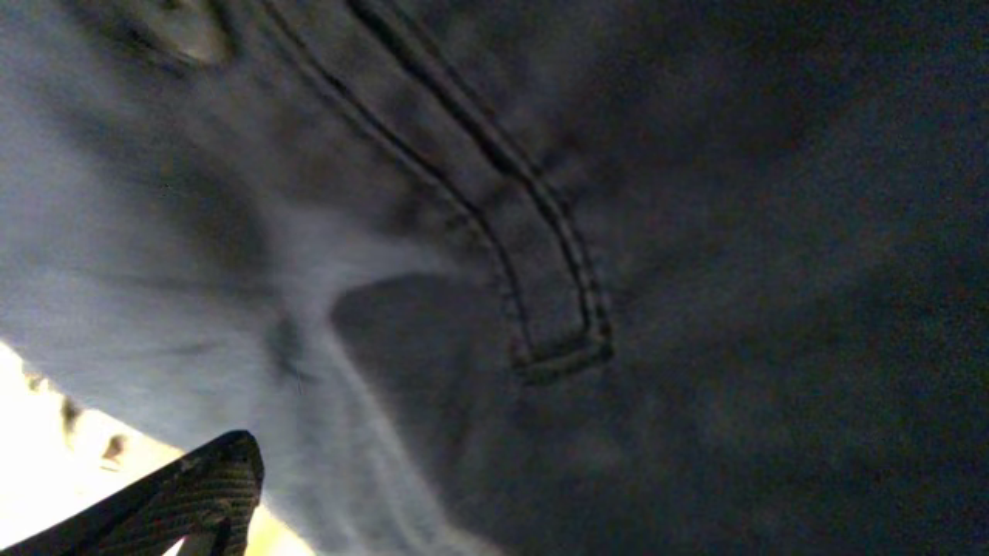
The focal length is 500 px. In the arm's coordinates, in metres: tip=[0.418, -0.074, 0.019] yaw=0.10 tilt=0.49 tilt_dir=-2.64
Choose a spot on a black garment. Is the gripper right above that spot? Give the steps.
Black garment: at (541, 249)
Where the gripper would land: (559, 341)
Gap right in the picture ≈ -0.008 m
Gap up in the picture ≈ 0.023 m
Picture right, in the arm's axes = (cos(yaw), sin(yaw)) = (cos(0.10), sin(0.10)) = (0.995, 0.100)
Picture up, in the arm's axes = (-sin(yaw), cos(yaw)) = (-0.100, 0.995)
Move = gap right * picture right + gap up * picture up = -0.008 * (0.995, 0.100) + 0.023 * (-0.100, 0.995) = (-0.010, 0.022) m
Target = tip + move = (0.418, -0.074) + (-0.010, 0.022) = (0.408, -0.052) m
Distance to move = sqrt((-0.010)^2 + 0.022^2) = 0.024 m
Lined up (within 0.02 m)? 0.024 >= 0.02, so no
